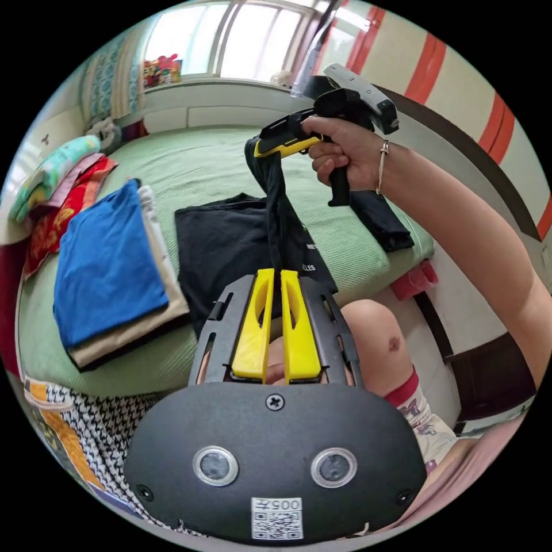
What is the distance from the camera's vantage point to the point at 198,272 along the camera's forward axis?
1.084 feet

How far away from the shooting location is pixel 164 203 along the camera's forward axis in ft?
1.31

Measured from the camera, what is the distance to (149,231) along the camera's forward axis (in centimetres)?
26.8

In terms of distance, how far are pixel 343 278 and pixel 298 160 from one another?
75.2 cm

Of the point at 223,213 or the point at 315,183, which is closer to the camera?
the point at 223,213

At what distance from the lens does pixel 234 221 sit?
423 millimetres

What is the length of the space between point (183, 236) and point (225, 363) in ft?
1.30

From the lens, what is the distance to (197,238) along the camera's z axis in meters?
0.37

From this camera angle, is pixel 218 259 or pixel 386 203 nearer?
pixel 218 259

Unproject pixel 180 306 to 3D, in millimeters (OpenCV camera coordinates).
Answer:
(-184, 49, 265)

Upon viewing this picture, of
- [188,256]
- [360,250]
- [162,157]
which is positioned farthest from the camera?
[162,157]

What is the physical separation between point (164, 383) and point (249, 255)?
353mm

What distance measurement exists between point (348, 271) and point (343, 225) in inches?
7.36

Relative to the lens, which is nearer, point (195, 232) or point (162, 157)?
point (195, 232)

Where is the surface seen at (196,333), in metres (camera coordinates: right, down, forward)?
(-0.162, 0.102, 0.280)

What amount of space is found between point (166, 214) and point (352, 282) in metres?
0.58

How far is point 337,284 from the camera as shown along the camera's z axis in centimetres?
41.9

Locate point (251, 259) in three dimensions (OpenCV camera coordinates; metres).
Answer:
(-0.068, -0.051, 0.380)

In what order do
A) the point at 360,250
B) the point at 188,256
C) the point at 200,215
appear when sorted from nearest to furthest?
the point at 188,256 < the point at 200,215 < the point at 360,250

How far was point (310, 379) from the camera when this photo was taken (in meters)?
0.06

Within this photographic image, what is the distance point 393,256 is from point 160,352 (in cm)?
76.0

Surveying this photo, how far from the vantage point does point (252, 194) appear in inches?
19.56

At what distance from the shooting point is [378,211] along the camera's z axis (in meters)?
0.55
